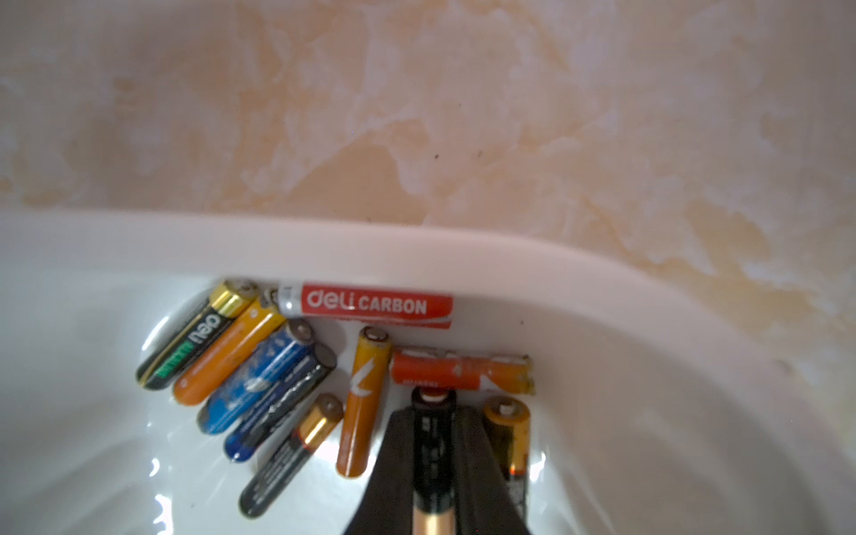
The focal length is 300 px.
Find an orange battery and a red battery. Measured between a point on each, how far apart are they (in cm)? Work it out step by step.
Orange battery: pixel (260, 320), depth: about 8.8 cm
Red battery: pixel (420, 366), depth: about 8.8 cm
Offset across the image: about 4.9 cm
Depth offset = 8.8 - 8.8 = 0.0 cm
Straight-line distance = sqrt(offset across the image^2 + depth offset^2) = sqrt(4.9^2 + 0.0^2) = 4.9 cm
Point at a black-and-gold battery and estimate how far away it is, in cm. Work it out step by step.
Location: (236, 292)
Opposite edges: (144, 387), (247, 281)
Size in the image = sqrt((247 - 144)^2 + (387 - 281)^2) = 148 px
Physical size: about 4.4 cm
Depth = focal length * physical size / size in the image = 300 * 4.4 / 148 = 8.9 cm
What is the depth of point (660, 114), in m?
0.088
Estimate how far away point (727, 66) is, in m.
0.085
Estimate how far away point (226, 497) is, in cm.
10.5
